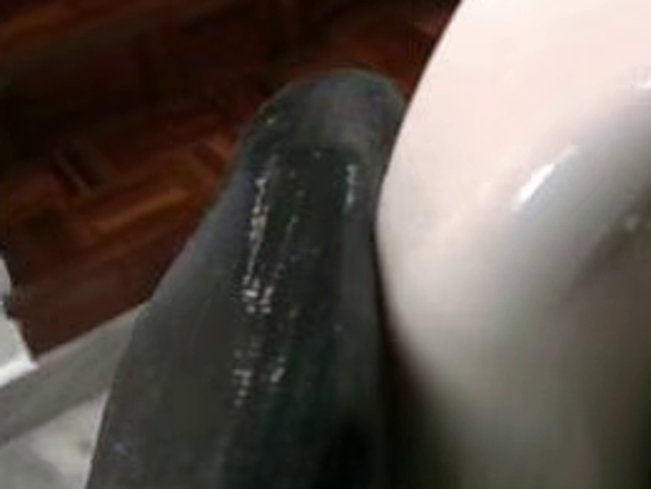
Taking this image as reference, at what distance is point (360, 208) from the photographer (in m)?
0.066

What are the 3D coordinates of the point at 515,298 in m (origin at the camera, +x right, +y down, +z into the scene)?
(0.011, 0.003, 0.057)

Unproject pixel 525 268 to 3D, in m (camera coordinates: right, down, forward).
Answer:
(0.011, 0.001, 0.056)

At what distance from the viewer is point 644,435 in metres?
0.067

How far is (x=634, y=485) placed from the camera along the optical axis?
0.233 ft

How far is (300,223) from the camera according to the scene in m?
0.064

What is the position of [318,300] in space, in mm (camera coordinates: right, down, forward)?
(0, 3, 60)

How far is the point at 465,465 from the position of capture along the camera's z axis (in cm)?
6.7

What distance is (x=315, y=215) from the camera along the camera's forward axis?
2.54 inches

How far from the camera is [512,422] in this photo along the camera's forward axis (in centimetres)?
6.3

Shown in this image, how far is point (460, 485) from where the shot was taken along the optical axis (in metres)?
0.068

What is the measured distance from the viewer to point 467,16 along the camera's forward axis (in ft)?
0.205
